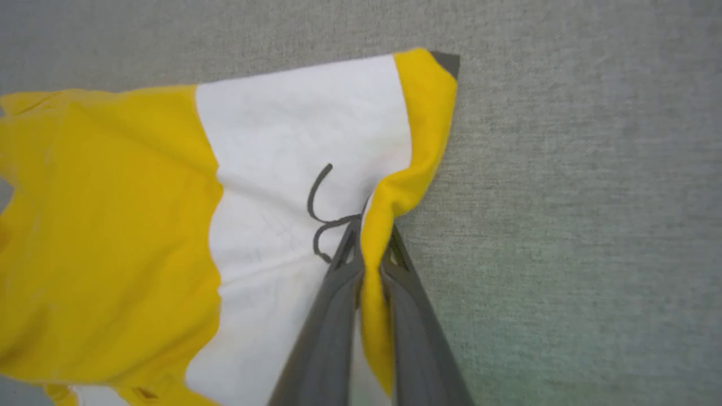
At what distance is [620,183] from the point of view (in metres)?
0.078

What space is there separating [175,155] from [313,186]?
5.8 cm

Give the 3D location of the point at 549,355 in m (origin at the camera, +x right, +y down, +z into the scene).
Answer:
(0.055, 0.045, 0.080)

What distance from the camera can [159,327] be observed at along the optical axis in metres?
0.100

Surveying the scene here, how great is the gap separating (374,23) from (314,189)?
0.067 m

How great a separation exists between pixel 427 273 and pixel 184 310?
0.286 ft

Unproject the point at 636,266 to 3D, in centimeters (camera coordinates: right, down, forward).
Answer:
(7.7, 1.8, 7.5)

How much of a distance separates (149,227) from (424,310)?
10.6cm

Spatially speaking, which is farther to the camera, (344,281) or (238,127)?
(238,127)

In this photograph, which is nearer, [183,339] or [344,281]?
[344,281]

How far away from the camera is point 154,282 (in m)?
0.102

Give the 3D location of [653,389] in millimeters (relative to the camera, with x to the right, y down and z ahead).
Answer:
(81, 52, 73)

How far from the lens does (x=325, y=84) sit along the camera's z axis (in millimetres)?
89

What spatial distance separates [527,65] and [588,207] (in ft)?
0.156

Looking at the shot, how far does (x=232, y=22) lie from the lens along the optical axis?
0.124 meters

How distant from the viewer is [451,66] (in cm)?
8.5

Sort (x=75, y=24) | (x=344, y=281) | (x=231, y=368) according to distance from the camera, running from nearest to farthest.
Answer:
(x=344, y=281) → (x=231, y=368) → (x=75, y=24)

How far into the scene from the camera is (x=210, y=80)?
0.403 ft

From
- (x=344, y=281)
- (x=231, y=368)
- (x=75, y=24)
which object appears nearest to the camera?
(x=344, y=281)

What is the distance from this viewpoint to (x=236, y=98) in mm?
96

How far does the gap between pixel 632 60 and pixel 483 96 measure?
0.043 meters

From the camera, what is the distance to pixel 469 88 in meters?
0.091

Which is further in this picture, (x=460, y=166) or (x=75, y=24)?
(x=75, y=24)
